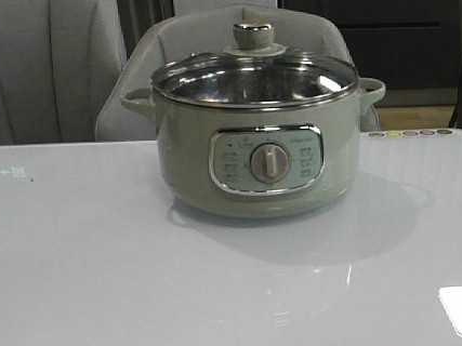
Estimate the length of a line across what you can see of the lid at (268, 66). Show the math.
Actual size ≈ 20.9 cm
Edges: (181, 61), (356, 72)
Apparent size = √((356 - 181)² + (72 - 61)²) = 175 px
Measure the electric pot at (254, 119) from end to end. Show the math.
Actual size ≈ 25.3 cm
Edges: (165, 179), (355, 71)
Apparent size = √((355 - 165)² + (179 - 71)²) = 219 px
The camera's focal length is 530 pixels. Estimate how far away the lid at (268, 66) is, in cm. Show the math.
Depth = focal length × actual size / apparent size = 530 × 20.9 / 175 = 63.3 cm
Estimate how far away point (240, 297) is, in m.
0.49
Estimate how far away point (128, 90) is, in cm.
87.8
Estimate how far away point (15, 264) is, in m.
0.54
